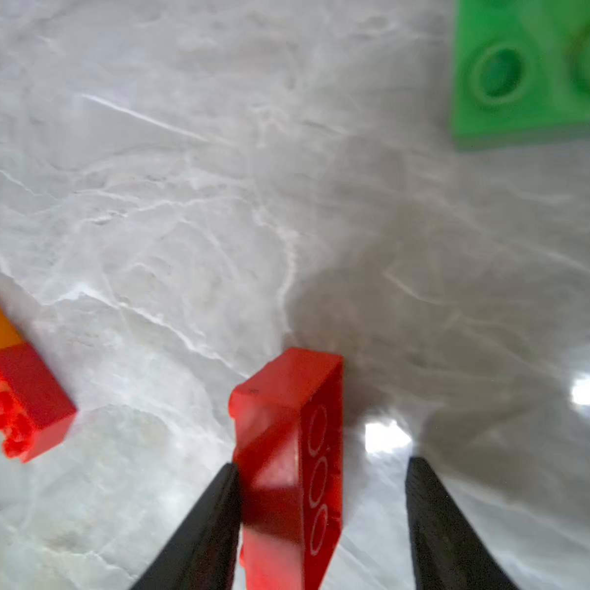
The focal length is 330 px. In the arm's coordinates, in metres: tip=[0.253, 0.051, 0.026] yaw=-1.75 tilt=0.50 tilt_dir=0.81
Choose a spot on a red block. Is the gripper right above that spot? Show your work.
Red block: at (286, 406)
Spot straight below the gripper: (317, 482)
Offset right in the image ≈ -0.004 m
Offset up in the image ≈ 0.027 m
Image right, in the arm's axes = (cos(yaw), sin(yaw)) = (cos(-1.75), sin(-1.75)) = (-0.178, -0.984)
Image up, in the arm's axes = (-sin(yaw), cos(yaw)) = (0.984, -0.178)
Move = offset right × image right + offset up × image up = -0.004 × (-0.178, -0.984) + 0.027 × (0.984, -0.178) = (0.027, -0.001) m
Target = tip + move = (0.253, 0.051) + (0.027, -0.001) = (0.280, 0.050) m
Distance to move = √(0.027² + (-0.001)²) = 0.027 m
Lined up (within 0.02 m)? 0.027 ≥ 0.02, so no
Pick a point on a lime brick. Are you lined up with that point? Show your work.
Lime brick: at (561, 66)
Spot straight below the gripper: (317, 482)
Offset right in the image ≈ 0.046 m
Offset up in the image ≈ 0.094 m
Image right, in the arm's axes = (cos(yaw), sin(yaw)) = (cos(-1.75), sin(-1.75)) = (-0.178, -0.984)
Image up, in the arm's axes = (-sin(yaw), cos(yaw)) = (0.984, -0.178)
Move = offset right × image right + offset up × image up = 0.046 × (-0.178, -0.984) + 0.094 × (0.984, -0.178) = (0.084, -0.062) m
Target = tip + move = (0.253, 0.051) + (0.084, -0.062) = (0.337, -0.011) m
Distance to move = √(0.084² + (-0.062)²) = 0.104 m
Lined up (within 0.02 m)? 0.104 ≥ 0.02, so no
